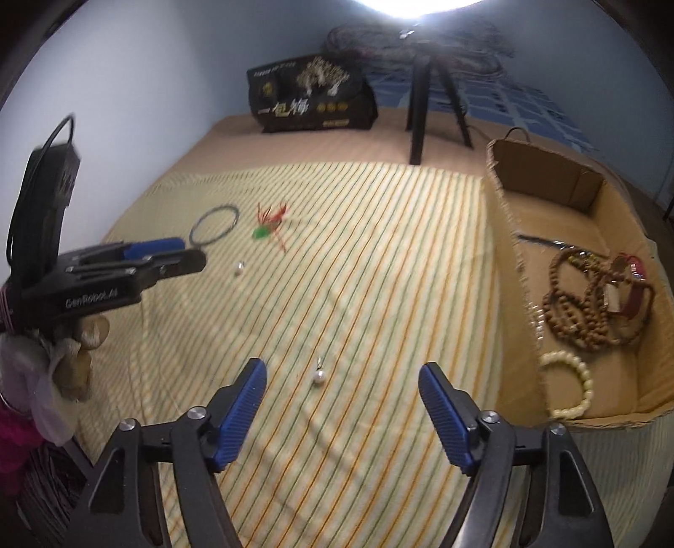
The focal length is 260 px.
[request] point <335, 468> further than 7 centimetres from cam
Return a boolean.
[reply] true
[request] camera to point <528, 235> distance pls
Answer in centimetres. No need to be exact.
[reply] 19 centimetres
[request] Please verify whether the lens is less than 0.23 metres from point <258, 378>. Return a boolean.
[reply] true
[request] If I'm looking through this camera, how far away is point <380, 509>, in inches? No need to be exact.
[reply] 4 inches
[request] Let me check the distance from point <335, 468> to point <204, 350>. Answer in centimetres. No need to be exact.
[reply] 14 centimetres
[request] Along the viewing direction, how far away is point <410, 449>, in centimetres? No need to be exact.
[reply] 13 centimetres
